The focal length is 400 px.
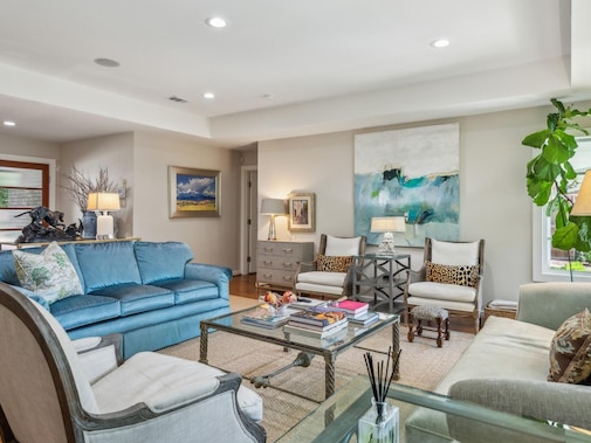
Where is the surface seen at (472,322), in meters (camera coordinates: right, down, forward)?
(1.98, 1.13, 4.65)

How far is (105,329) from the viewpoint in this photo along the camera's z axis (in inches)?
122

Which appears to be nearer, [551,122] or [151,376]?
[151,376]

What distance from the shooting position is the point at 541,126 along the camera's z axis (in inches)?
178

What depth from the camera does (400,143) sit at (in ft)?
17.5

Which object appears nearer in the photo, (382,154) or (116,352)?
(116,352)

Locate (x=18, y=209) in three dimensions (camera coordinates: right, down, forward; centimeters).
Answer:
(-466, -20, 662)

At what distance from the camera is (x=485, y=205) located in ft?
15.9

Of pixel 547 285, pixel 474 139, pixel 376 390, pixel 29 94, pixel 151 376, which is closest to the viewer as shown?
pixel 376 390

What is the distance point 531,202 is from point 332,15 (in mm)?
3127

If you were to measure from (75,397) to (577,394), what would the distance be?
1.43 metres

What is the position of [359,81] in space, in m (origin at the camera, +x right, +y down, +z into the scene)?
(0.71, -1.57, 4.49)

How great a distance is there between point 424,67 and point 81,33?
3175 mm

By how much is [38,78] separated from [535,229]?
18.5 feet

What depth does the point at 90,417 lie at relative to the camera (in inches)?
46.9

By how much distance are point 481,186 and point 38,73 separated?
5.11 metres

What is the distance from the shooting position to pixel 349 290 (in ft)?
16.9

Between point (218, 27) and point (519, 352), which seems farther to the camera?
point (218, 27)

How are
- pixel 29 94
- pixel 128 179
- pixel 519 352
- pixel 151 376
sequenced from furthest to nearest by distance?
pixel 128 179
pixel 29 94
pixel 519 352
pixel 151 376

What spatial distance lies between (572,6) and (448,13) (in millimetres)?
798

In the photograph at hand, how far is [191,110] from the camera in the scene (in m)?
5.79

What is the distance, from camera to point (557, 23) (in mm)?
3137

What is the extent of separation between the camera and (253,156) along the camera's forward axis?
7707 millimetres
